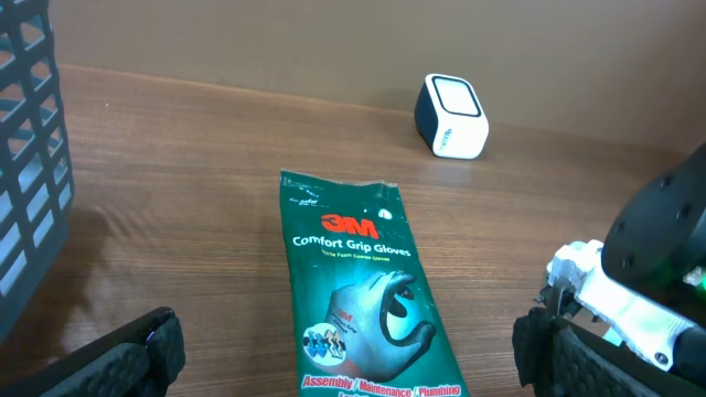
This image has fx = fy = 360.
Under 20 cm from the camera, the spot at pixel (x=96, y=154)? Return a boolean.
False
how far between the spot at pixel (x=590, y=175) and the spot at pixel (x=573, y=171)
Measure in centimeters.
3.3
Kindly provide the distance between the spot at pixel (x=624, y=379) and the spot at pixel (x=571, y=92). Measure in centimeters.
79.1
Tell me how much more distant the spot at pixel (x=571, y=92) is than the spot at pixel (x=215, y=63). Measure in centimeters.
15.5
